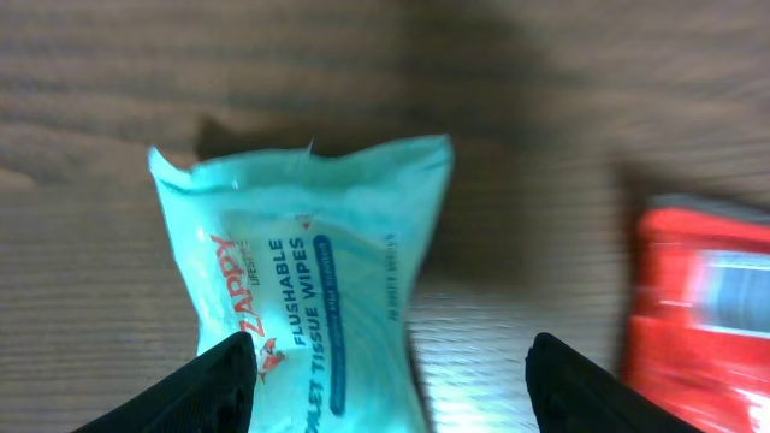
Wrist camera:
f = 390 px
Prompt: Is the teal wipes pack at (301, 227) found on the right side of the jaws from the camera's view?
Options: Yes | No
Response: No

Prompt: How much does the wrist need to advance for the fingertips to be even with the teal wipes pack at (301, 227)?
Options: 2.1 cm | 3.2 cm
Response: 3.2 cm

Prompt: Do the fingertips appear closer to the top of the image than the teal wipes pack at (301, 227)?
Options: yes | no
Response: no

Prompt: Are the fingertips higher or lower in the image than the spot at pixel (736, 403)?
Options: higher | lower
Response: higher

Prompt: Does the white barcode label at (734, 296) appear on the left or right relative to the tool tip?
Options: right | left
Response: right

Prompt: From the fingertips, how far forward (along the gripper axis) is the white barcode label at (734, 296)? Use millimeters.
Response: 10 mm

